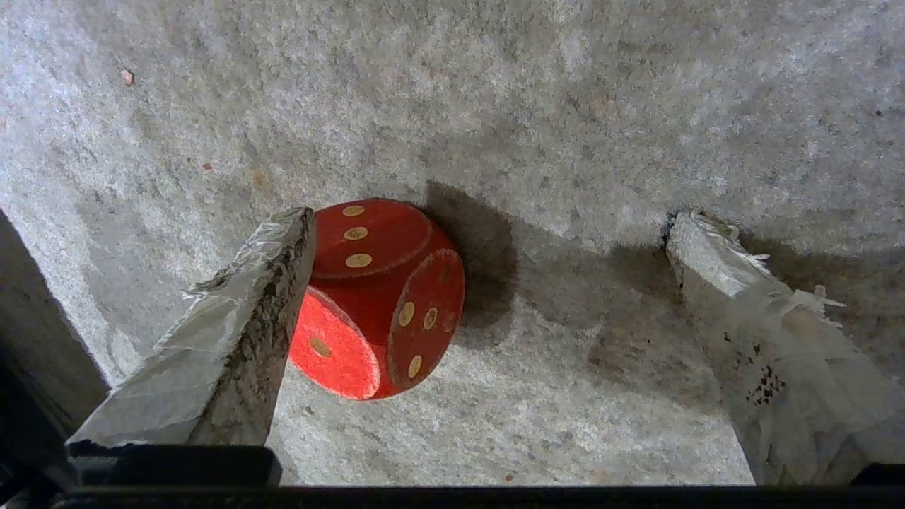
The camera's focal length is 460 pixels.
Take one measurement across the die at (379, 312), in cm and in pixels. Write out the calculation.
True size ≈ 6.3 cm
Edges: (363, 400), (400, 202)
Size in the image = √((400 - 363)² + (400 - 202)²) = 201 px
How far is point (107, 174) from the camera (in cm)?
24.7
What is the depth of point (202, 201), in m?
0.217
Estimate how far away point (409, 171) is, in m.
0.150
